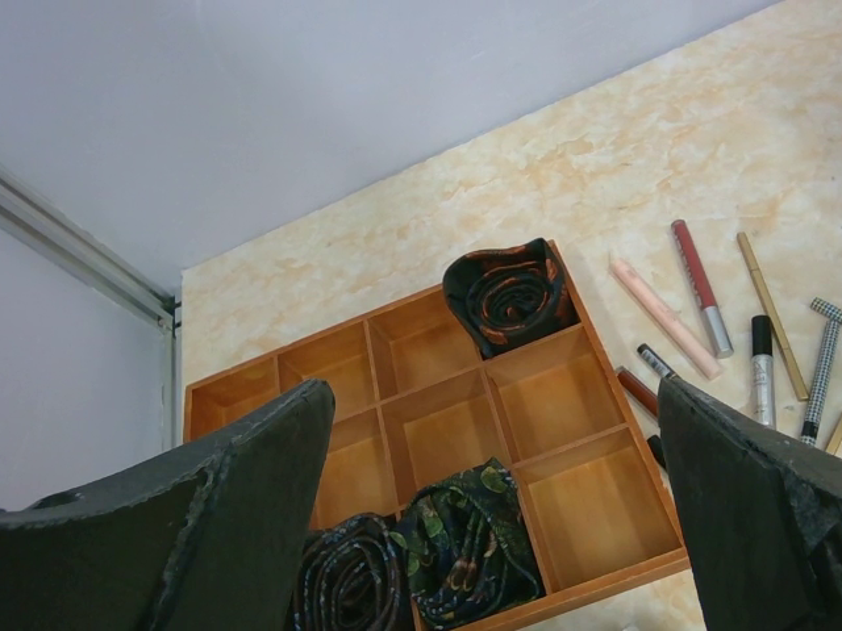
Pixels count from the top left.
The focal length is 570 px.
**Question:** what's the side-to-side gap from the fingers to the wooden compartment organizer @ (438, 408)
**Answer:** left 44 mm

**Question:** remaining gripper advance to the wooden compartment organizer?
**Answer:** 160 mm

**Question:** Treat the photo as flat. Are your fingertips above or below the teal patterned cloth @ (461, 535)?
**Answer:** above

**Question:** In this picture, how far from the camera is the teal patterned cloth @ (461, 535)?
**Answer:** 347 mm

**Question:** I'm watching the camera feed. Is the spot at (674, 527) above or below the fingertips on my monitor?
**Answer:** below

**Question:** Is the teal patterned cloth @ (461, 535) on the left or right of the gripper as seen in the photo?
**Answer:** left

